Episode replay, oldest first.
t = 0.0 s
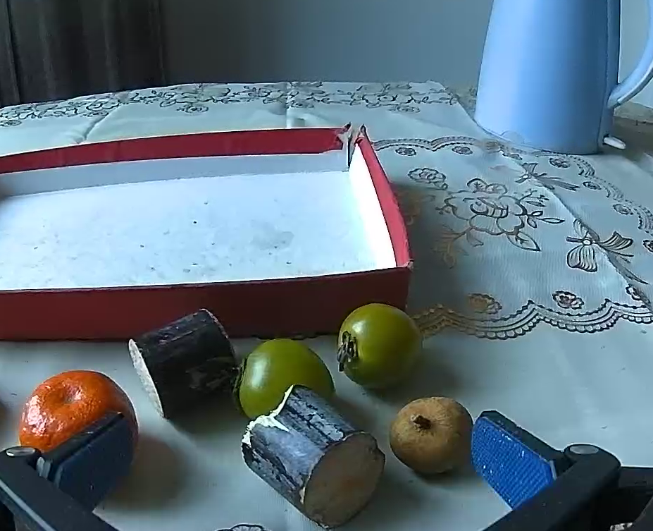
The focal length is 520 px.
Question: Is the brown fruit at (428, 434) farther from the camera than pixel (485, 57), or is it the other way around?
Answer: pixel (485, 57)

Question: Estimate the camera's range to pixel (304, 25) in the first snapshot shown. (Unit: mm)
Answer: approximately 1176 mm

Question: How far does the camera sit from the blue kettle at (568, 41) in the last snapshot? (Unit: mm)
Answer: approximately 444 mm

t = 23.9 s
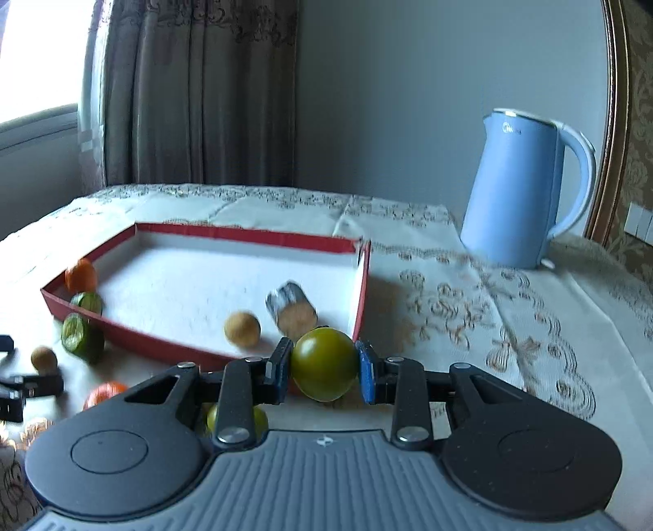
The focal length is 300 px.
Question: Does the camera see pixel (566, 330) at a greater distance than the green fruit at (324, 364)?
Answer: yep

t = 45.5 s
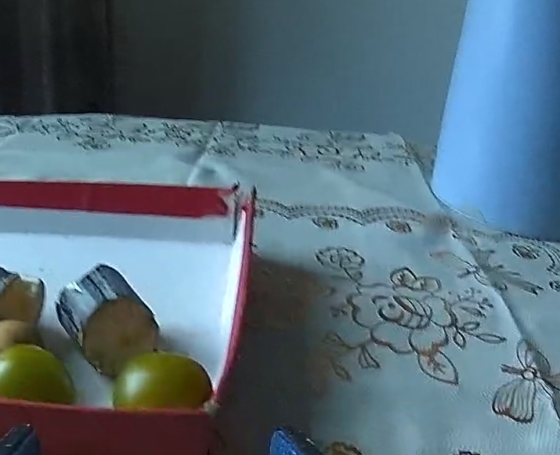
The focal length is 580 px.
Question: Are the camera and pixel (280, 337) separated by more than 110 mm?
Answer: yep

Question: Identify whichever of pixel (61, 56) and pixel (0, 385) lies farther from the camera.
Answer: pixel (61, 56)

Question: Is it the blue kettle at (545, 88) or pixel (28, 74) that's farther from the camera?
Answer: pixel (28, 74)

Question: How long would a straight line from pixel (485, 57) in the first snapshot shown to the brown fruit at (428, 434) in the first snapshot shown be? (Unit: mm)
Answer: approximately 473 mm

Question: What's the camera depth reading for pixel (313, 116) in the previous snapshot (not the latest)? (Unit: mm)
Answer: approximately 1203 mm

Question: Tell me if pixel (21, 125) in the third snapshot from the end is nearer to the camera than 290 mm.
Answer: nope

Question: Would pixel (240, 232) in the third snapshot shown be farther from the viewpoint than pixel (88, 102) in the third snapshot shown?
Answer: nope

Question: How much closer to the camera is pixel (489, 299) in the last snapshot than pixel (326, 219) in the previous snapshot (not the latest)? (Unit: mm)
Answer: 173 mm

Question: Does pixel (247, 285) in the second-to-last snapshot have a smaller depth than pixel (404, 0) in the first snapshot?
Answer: yep

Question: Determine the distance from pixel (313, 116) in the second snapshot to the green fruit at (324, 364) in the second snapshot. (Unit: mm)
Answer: approximately 1298 mm

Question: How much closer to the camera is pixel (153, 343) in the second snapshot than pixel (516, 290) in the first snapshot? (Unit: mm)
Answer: 93 mm

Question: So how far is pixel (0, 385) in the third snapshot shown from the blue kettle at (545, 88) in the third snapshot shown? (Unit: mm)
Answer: approximately 410 mm

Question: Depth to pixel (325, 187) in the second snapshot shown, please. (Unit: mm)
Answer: approximately 1313 mm

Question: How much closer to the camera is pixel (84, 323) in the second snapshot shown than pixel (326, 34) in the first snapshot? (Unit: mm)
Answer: 996 mm

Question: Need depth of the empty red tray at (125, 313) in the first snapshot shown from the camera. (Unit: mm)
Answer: approximately 218 mm

